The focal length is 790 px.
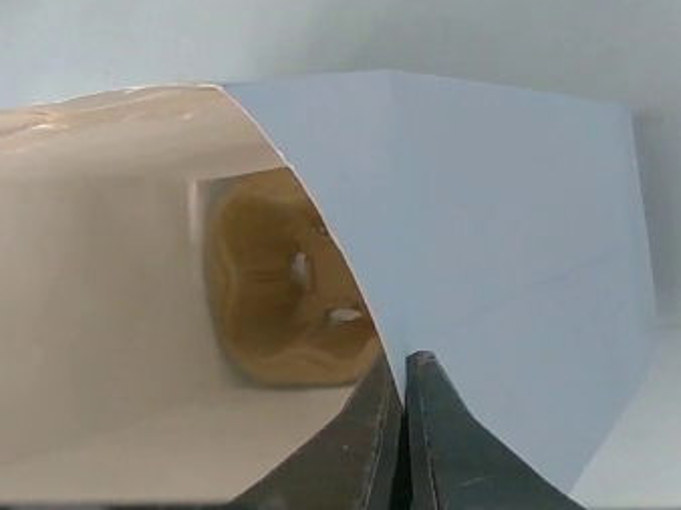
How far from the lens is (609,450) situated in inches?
14.81

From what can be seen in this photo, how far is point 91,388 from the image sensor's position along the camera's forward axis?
0.31 m

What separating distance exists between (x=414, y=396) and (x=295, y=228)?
0.25 metres

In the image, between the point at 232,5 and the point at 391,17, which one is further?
the point at 232,5

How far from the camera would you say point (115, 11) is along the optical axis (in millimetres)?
512

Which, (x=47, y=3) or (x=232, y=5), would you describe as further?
(x=47, y=3)

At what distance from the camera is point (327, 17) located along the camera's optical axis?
448mm

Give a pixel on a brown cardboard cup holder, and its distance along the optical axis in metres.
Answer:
(285, 291), 0.369 metres

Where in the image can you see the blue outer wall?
(506,218)

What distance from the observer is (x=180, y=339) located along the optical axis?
0.34 meters

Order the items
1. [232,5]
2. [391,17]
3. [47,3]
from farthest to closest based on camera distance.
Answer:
[47,3] > [232,5] > [391,17]

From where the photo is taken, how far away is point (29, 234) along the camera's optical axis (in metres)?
0.29

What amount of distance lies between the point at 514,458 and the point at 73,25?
0.51m

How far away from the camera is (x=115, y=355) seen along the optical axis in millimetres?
320

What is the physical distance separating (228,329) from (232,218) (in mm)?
50

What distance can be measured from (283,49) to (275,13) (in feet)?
0.07

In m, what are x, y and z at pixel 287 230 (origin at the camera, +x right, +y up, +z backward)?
(-0.024, 0.011, -0.361)

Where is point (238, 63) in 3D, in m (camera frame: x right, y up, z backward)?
(-0.059, 0.112, -0.472)

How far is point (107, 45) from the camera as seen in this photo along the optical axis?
0.51 meters
